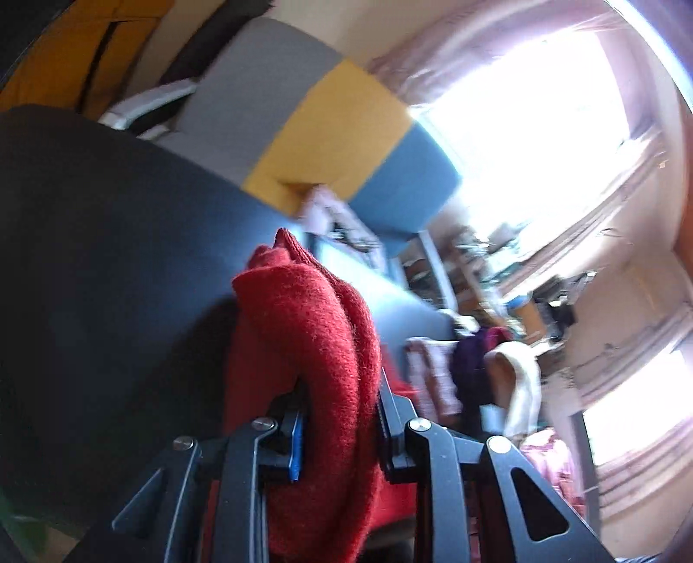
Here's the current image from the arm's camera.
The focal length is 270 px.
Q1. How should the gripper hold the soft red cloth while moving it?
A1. Grip firmly and lift slowly without snagging it

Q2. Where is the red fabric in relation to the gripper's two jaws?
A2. The red fabric is between the gripper's two jaws.

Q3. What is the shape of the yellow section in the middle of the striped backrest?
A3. A broad straight band

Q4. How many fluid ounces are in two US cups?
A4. Two US cups equal 16 US fluid ounces.

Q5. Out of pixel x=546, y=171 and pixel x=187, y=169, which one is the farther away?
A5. Pixel x=546, y=171

